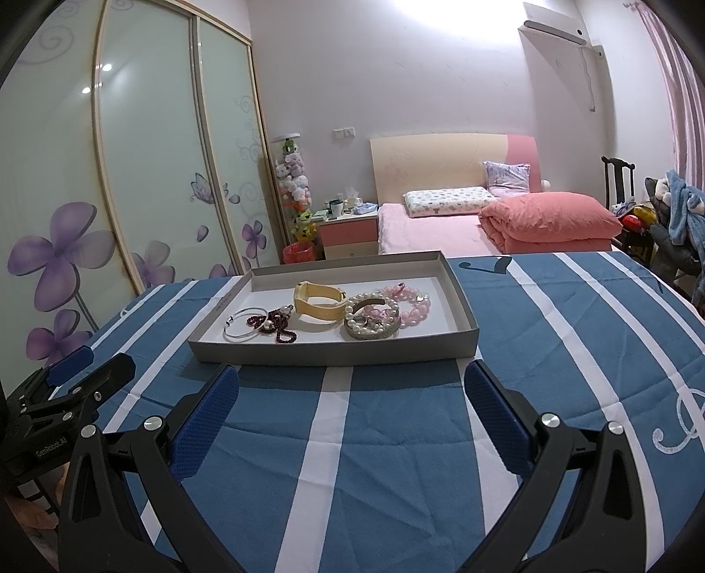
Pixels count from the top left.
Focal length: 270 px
**Question:** In this picture, how far from the camera is the point at column 257, row 161, in metres? Return JSON.
**Answer:** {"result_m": 1.96}

**Question:** I'm checking: the point at column 133, row 171 further than 0.43 m from the camera? Return JSON.
**Answer:** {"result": true}

**Question:** From this vantage point, how far off is the point at column 488, row 244, in metres? Return JSON.
**Answer:** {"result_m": 1.25}

